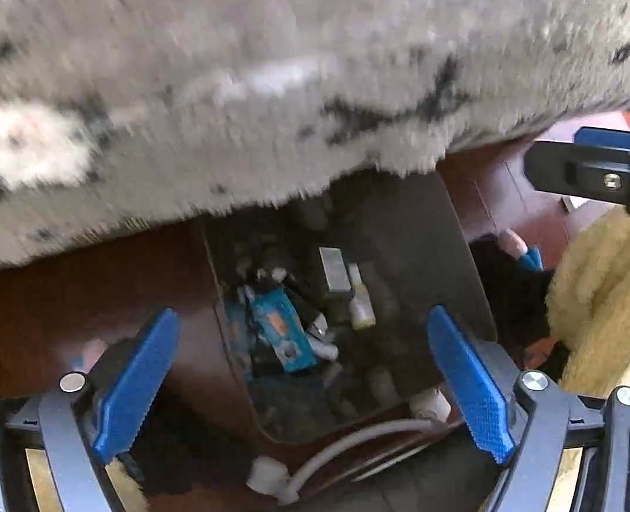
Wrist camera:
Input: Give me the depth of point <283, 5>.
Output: ~3.7 in
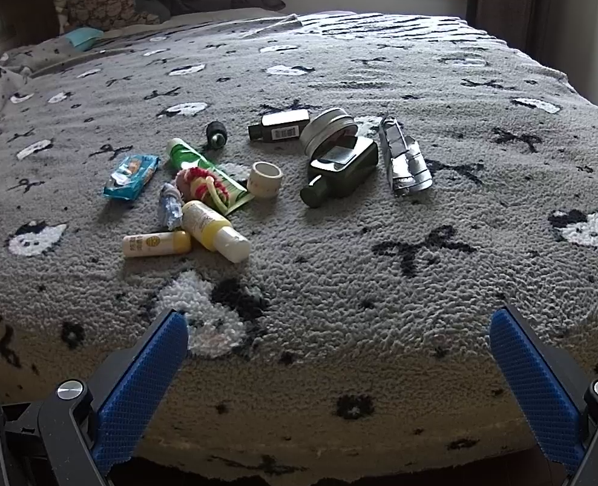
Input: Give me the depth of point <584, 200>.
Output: ~13.1 in
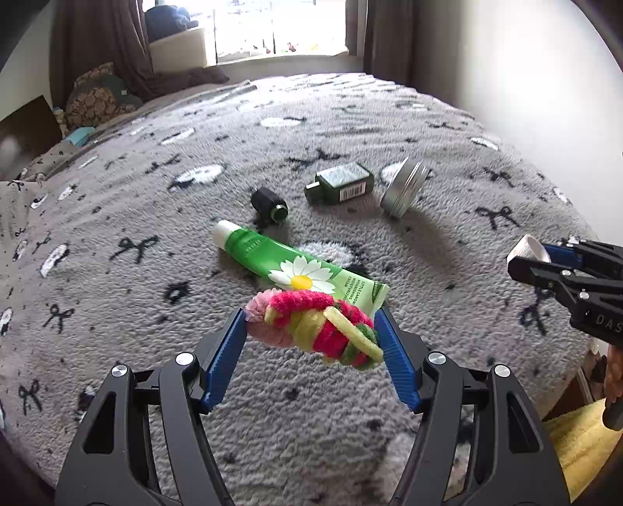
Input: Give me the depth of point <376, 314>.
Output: ~4.5 in
